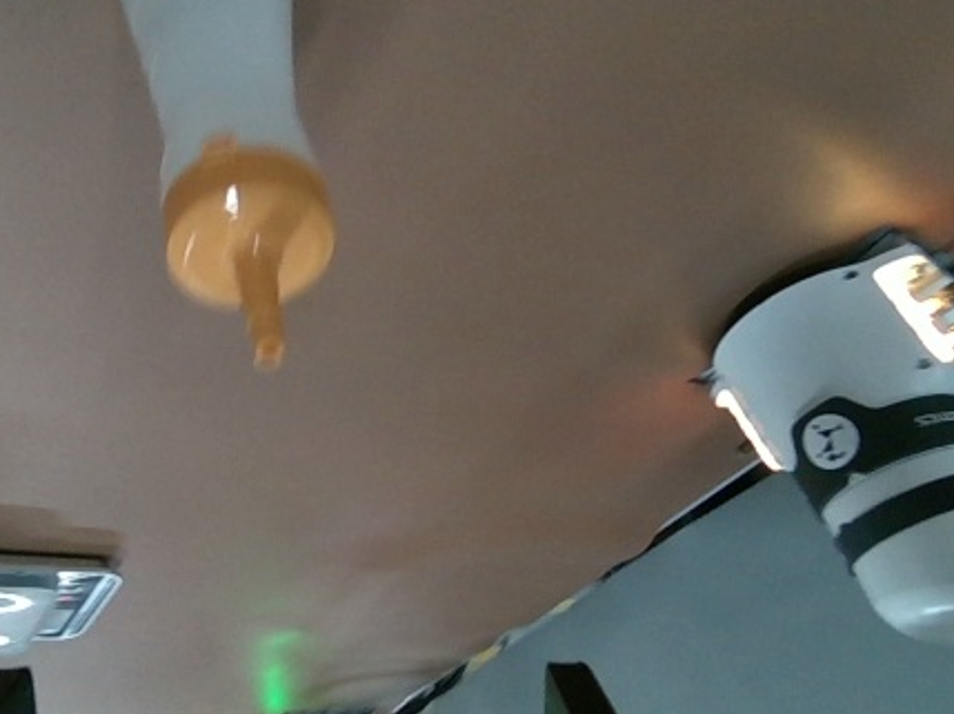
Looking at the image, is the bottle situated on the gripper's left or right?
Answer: left
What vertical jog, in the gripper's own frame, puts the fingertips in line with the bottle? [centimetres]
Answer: up 13.4
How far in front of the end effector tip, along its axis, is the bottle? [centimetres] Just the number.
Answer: 13.7
